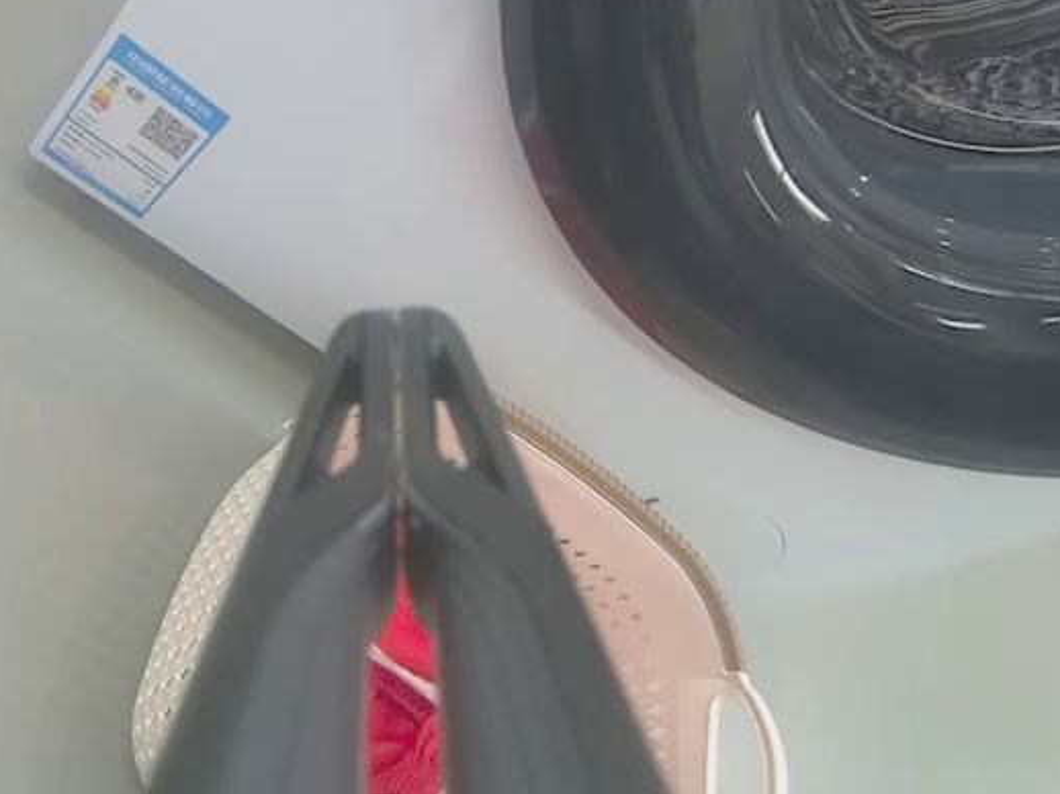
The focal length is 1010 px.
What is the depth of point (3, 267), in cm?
56.8
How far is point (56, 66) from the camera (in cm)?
66.7
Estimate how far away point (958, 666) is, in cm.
98.9
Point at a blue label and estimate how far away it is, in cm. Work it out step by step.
Location: (129, 121)
Opposite edges: (76, 91), (183, 170)
Size in pixels = √((183 − 76)² + (170 − 91)²) = 133 px
True size ≈ 7.0 cm
Distance = focal length × true size ÷ size in pixels = 1010 × 7.0 ÷ 133 = 53.2 cm
